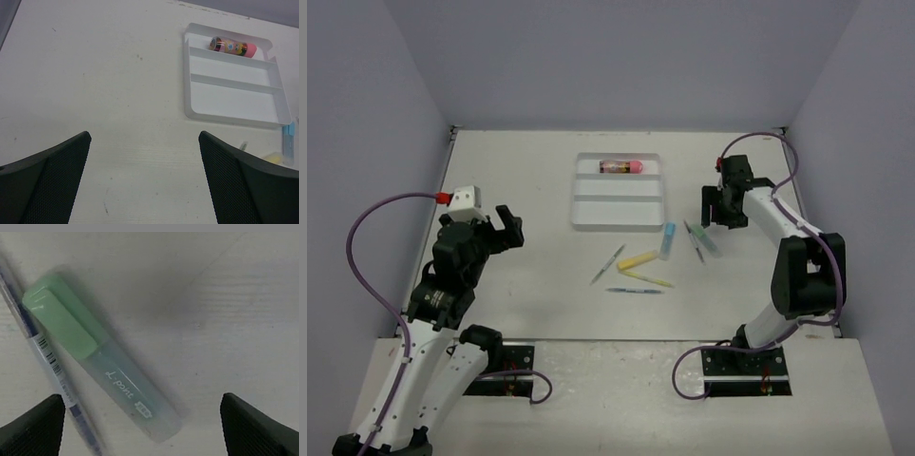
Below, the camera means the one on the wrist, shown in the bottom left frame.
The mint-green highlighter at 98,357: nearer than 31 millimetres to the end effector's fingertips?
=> no
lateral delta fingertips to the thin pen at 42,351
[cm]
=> left: 5.7 centimetres
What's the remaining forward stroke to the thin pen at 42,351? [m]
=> 0.046 metres
